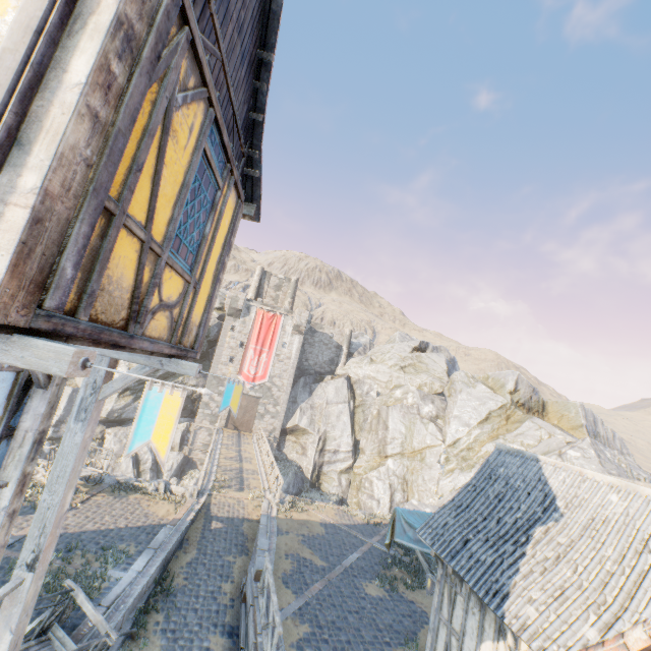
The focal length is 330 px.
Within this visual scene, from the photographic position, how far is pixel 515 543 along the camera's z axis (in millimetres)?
7766

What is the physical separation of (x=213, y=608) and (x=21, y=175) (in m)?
14.1

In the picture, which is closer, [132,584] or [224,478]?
[132,584]

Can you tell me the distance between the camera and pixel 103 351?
15.3ft

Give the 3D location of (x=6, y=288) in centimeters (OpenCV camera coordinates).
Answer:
(-180, -21, 184)

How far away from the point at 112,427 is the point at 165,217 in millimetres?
36312

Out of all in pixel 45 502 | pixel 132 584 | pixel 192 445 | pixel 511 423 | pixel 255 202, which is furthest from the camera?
pixel 192 445

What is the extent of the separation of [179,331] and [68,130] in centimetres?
288

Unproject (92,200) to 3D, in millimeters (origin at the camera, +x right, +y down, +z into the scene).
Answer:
(-1622, -866, 2262)

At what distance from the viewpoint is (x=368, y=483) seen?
31.1m

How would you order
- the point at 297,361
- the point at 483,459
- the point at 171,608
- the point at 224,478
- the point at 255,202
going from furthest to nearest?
the point at 297,361 > the point at 483,459 > the point at 224,478 > the point at 171,608 > the point at 255,202

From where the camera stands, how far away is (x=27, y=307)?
201 cm

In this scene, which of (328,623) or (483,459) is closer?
(328,623)

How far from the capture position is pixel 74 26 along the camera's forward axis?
2078 mm

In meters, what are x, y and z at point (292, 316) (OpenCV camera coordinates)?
(-3.87, -1.01, 38.09)

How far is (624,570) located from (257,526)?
1424 cm

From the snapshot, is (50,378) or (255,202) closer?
(50,378)

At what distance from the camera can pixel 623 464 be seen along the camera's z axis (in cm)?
2497

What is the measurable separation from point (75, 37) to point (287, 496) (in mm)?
20441

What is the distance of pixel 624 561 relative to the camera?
6129 millimetres

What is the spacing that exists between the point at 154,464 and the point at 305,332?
2013 centimetres

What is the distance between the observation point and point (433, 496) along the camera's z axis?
27.3m

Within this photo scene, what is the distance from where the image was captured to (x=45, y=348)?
2068 millimetres
